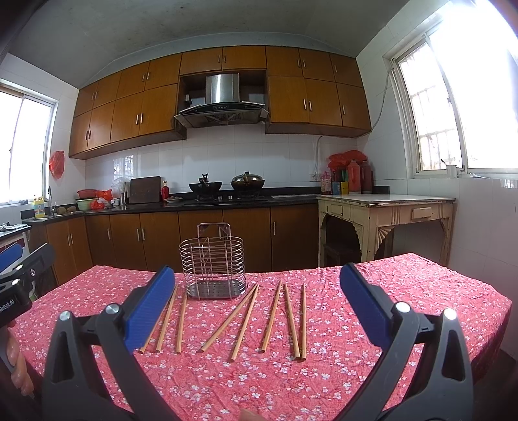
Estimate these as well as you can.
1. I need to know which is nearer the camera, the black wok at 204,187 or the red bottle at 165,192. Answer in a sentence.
The closer one is the black wok.
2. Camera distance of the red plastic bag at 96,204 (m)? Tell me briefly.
Maybe 1.669 m.
